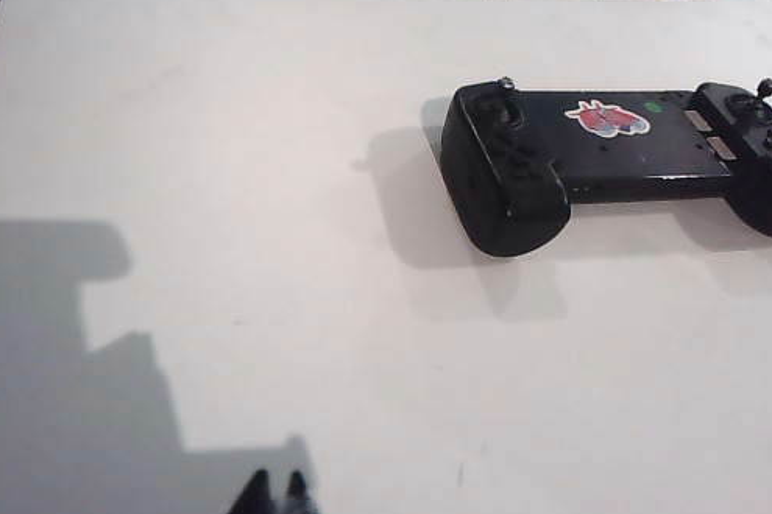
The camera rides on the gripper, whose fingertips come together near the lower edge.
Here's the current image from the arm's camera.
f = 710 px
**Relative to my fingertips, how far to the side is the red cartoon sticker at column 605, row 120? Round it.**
16 cm to the right or so.

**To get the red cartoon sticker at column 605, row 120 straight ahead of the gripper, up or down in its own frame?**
It's down in the gripper's frame.

